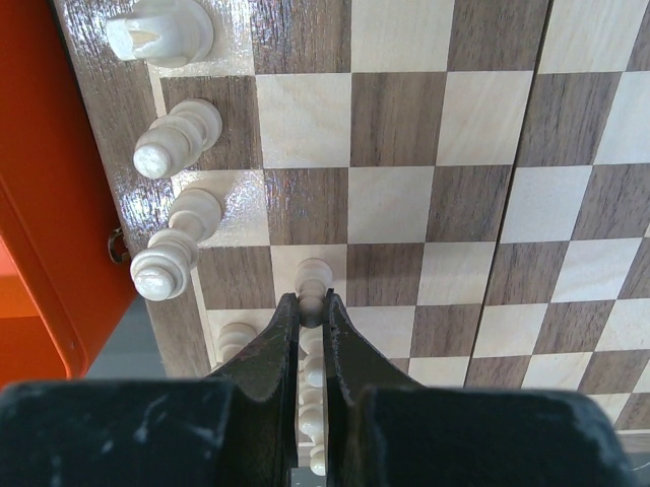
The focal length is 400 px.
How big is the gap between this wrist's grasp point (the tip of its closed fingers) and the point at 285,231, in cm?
2.8

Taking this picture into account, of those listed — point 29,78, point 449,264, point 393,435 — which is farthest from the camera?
point 449,264

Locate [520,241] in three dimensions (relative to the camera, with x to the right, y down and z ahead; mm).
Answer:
(76, -2, 154)

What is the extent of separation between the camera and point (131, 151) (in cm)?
13.4

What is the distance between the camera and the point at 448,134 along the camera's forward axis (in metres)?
0.133

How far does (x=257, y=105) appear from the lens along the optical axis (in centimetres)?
12.7

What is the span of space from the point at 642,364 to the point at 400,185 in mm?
158

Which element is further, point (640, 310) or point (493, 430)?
point (640, 310)

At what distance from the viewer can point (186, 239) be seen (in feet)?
0.379

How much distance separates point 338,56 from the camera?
120 millimetres

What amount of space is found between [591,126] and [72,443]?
160mm

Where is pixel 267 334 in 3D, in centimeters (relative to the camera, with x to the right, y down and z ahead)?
(-1.5, 2.2, 10.2)

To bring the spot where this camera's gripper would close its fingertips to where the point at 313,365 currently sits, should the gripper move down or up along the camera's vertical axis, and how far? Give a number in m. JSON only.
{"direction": "down", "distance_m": 0.026}

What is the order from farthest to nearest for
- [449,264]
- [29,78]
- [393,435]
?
[449,264] → [29,78] → [393,435]

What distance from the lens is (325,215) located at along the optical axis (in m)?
0.147

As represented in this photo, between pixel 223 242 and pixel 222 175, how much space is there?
27 mm

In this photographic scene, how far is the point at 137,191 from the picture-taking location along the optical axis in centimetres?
14.1

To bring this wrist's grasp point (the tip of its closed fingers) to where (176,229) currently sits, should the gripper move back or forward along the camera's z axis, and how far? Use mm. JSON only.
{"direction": "back", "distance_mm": 32}

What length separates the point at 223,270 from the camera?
15.8cm

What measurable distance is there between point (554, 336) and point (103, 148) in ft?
0.655

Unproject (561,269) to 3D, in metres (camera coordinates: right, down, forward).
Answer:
(0.097, 0.009, 0.161)

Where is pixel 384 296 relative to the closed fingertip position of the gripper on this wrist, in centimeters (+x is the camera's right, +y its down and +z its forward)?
(2.8, 0.1, 1.7)

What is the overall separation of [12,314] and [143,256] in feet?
0.465

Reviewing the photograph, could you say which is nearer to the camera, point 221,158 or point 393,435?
point 393,435

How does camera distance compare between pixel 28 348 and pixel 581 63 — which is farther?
pixel 28 348

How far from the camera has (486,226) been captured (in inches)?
5.92

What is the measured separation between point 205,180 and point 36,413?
0.115 m
